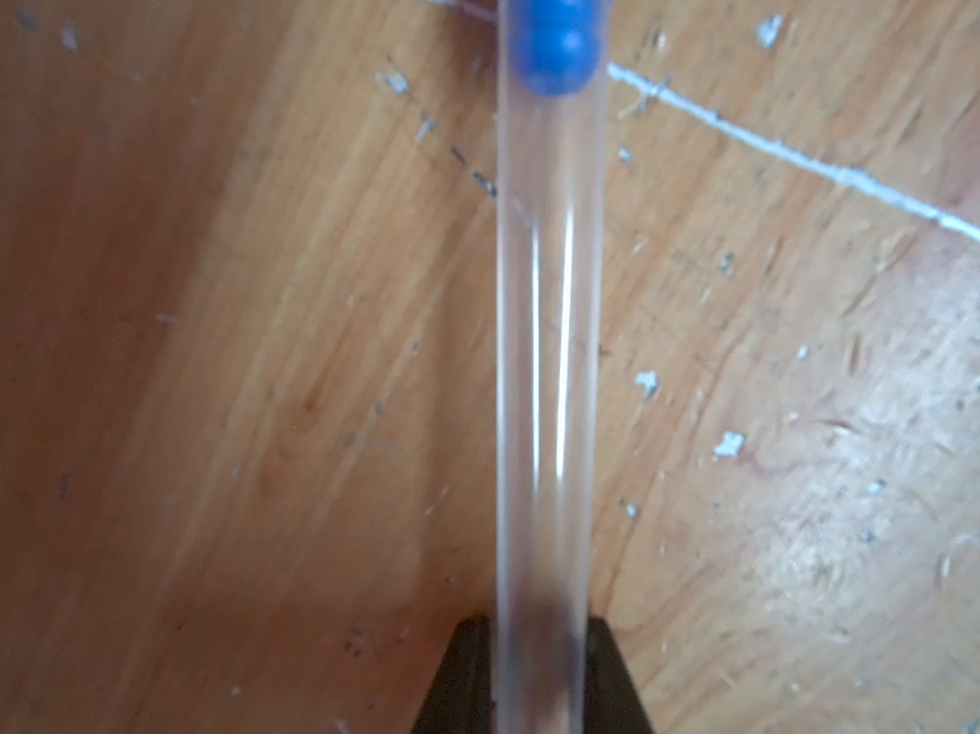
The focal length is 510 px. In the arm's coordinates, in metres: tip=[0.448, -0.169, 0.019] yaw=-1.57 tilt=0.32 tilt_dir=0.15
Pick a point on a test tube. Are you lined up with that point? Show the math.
Test tube: pixel (535, 639)
Where the gripper would land: (542, 645)
Error right in the image ≈ -0.001 m
Error up in the image ≈ 0.006 m
Image right, in the arm's axes = (cos(yaw), sin(yaw)) = (cos(-1.57), sin(-1.57)) = (0.001, -1.000)
Image up, in the arm's axes = (-sin(yaw), cos(yaw)) = (1.000, 0.001)
Move = error right * image right + error up * image up = -0.001 * (0.001, -1.000) + 0.006 * (1.000, 0.001) = (0.006, 0.001) m
New position = tip + move = (0.448, -0.169) + (0.006, 0.001) = (0.454, -0.168) m
Distance to move = sqrt(0.006^2 + 0.001^2) = 0.006 m
Lined up (within 0.02 m)? 0.006 < 0.02, so yes
